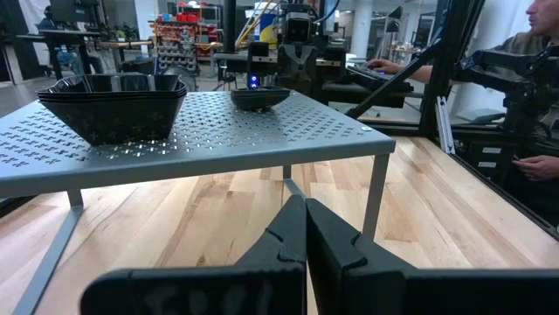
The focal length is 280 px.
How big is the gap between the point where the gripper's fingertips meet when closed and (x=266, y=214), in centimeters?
30.5

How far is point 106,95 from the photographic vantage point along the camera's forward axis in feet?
0.65

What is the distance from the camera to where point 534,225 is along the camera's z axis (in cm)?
39.5

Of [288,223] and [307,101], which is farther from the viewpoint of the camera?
[307,101]

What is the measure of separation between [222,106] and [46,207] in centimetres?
30.0

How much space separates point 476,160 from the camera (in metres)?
0.81

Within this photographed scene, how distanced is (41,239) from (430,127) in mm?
865

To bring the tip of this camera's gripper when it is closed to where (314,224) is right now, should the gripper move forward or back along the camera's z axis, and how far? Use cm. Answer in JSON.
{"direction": "back", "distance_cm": 2.6}

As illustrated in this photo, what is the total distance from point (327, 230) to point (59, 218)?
0.44 metres

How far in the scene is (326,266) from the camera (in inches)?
2.90

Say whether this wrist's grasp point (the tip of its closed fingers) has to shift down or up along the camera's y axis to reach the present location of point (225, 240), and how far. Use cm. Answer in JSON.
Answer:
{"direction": "down", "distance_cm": 8.1}

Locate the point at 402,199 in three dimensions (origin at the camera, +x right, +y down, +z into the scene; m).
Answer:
(0.191, 0.061, 0.448)

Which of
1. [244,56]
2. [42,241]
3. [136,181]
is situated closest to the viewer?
[136,181]

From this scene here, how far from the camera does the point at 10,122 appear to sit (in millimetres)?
253

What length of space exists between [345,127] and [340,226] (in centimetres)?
21.0

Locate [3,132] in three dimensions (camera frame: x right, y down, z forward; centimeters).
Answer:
(-23.2, -2.3, 23.4)

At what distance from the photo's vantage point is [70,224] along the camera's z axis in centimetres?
36.8

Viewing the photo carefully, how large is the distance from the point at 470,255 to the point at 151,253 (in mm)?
383

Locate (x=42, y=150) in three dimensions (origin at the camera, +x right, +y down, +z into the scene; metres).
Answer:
(-0.179, -0.007, 0.209)

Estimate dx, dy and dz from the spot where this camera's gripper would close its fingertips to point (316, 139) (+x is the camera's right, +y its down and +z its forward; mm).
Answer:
(20, -37, 138)

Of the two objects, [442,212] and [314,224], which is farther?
[442,212]

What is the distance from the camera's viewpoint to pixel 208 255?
33.1cm

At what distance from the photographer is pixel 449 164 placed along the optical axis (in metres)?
0.58

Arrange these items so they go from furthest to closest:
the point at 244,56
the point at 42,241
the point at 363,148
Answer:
the point at 244,56, the point at 42,241, the point at 363,148

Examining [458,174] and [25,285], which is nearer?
[25,285]

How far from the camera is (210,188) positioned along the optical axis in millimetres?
465

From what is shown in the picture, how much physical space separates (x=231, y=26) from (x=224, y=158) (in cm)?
114.5
